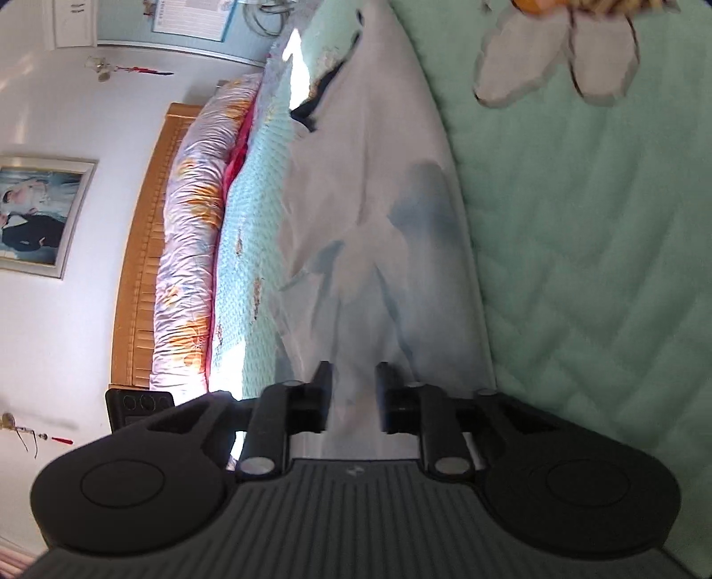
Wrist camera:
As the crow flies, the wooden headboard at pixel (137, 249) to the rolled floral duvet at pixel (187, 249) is 53.4 centimeters.
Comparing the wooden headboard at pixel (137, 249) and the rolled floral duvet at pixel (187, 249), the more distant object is the wooden headboard.
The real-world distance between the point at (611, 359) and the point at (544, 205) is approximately 4.9 centimeters.
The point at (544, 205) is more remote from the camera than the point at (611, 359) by 2.3 centimeters.
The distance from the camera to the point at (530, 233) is 9.1 centimeters.
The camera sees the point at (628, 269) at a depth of 6.1 centimeters.
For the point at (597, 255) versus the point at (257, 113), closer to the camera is the point at (597, 255).
